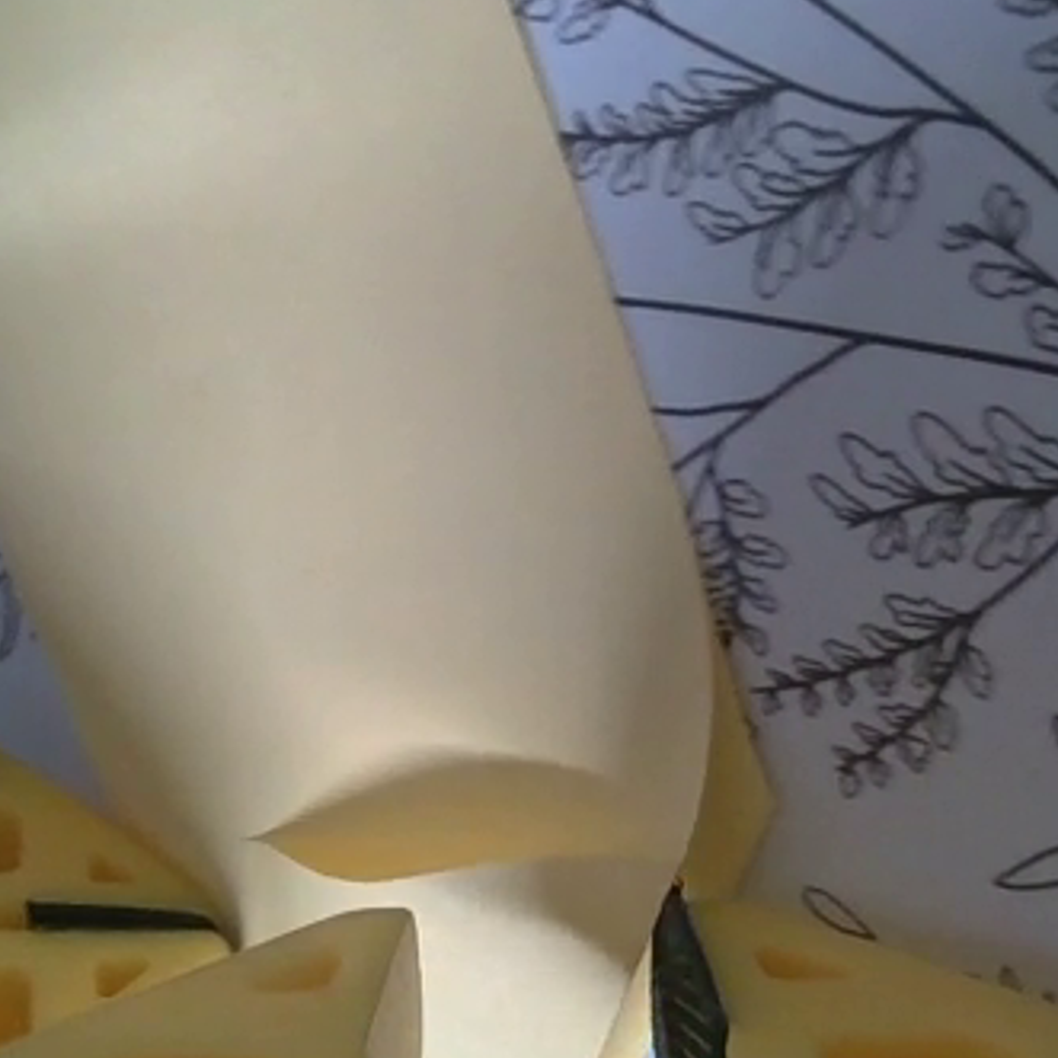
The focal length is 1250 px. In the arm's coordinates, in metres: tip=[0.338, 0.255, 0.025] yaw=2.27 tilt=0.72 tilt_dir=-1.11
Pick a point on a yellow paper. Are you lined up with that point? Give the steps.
Yellow paper: pixel (177, 87)
Spot straight below the gripper: (634, 892)
Gap right in the image: about -0.049 m
Gap up in the image: about 0.065 m
Image right, in the arm's axes = (cos(yaw), sin(yaw)) = (cos(2.27), sin(2.27)) = (-0.644, 0.765)
Image up, in the arm's axes = (-sin(yaw), cos(yaw)) = (-0.765, -0.644)
Move = gap right * image right + gap up * image up = -0.049 * (-0.644, 0.765) + 0.065 * (-0.765, -0.644) = (-0.018, -0.079) m
New position = tip + move = (0.338, 0.255) + (-0.018, -0.079) = (0.320, 0.176) m
Distance to move = sqrt((-0.018)^2 + (-0.079)^2) = 0.081 m
Lined up (within 0.02 m)? 0.081 >= 0.02, so no
